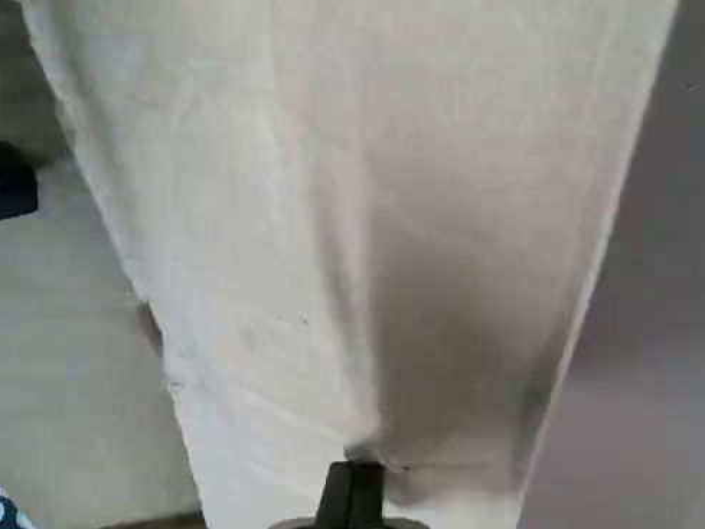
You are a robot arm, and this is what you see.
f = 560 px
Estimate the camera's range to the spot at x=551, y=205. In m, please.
0.137
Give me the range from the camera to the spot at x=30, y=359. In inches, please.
10.9
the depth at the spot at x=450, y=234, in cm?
14.6
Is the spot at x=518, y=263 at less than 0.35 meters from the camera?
Yes
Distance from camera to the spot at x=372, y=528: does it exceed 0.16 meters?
No
